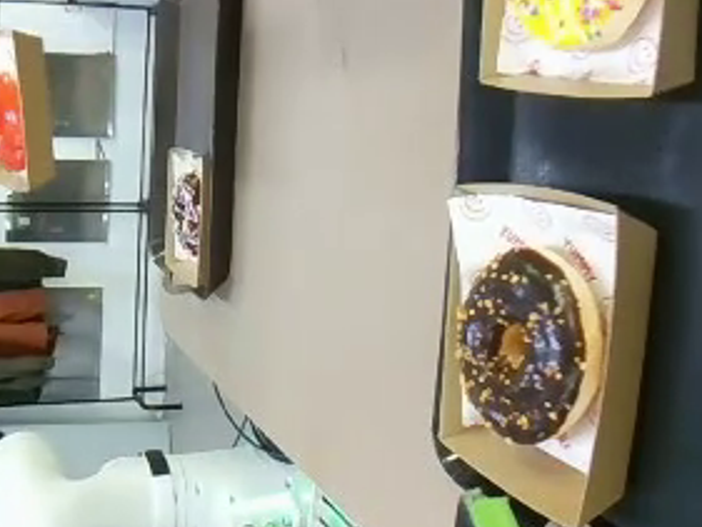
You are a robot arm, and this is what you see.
the point at (163, 380) depth value (cm): 464
depth difference (the point at (118, 445) farther than the point at (380, 208)) (cm): 390
the point at (66, 203) depth (cm): 435
the point at (136, 1) distance to camera (cm): 428
farther object (the point at (63, 56) | the point at (673, 158)): point at (63, 56)
Euclidean distance the point at (673, 158) to the point at (380, 208) (cm): 29
spatial distance the point at (118, 445) to the point at (163, 380) (cm): 42
